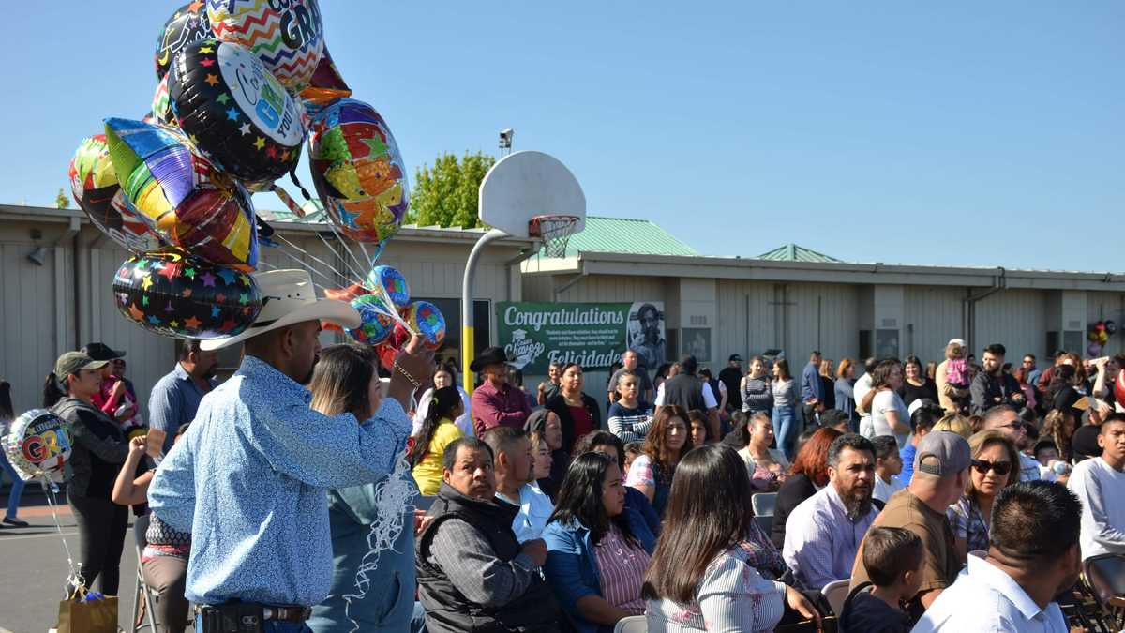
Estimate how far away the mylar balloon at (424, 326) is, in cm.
577.7
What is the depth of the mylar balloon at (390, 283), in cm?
591.0
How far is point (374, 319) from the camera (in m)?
5.281
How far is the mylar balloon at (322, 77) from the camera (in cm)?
490.2
